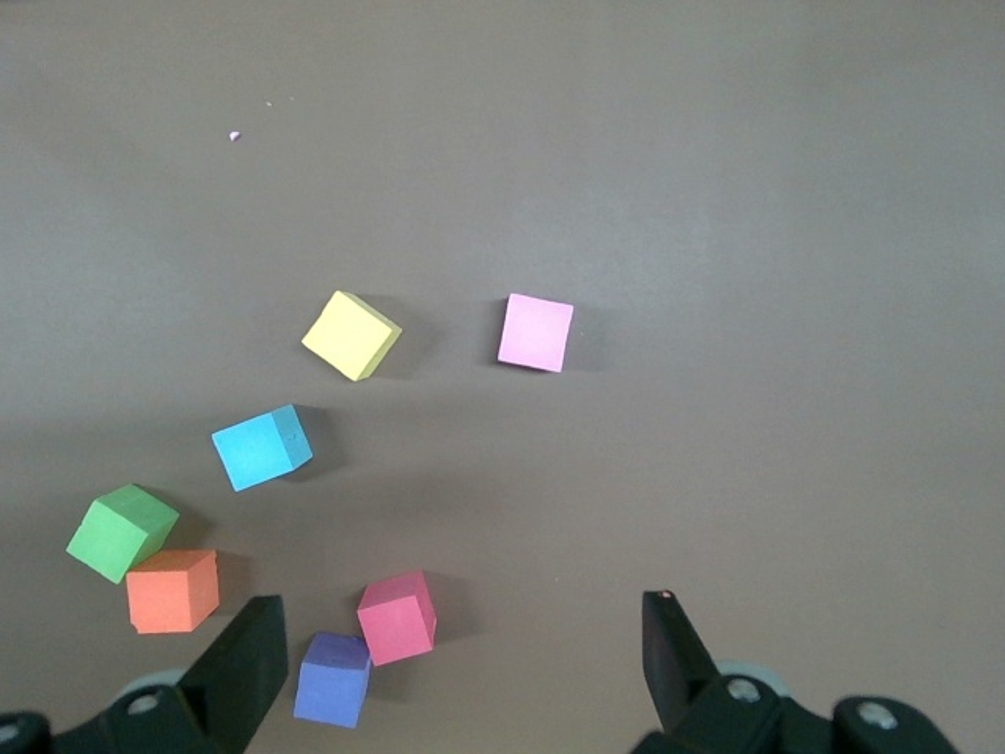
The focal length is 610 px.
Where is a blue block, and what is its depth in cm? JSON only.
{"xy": [267, 446], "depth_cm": 56.3}
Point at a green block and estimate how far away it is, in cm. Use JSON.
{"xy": [127, 525], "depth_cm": 56.9}
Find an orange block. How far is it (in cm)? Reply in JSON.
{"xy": [173, 588], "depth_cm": 57.8}
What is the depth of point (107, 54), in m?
0.587
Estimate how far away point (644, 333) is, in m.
0.611
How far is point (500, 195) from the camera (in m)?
0.599
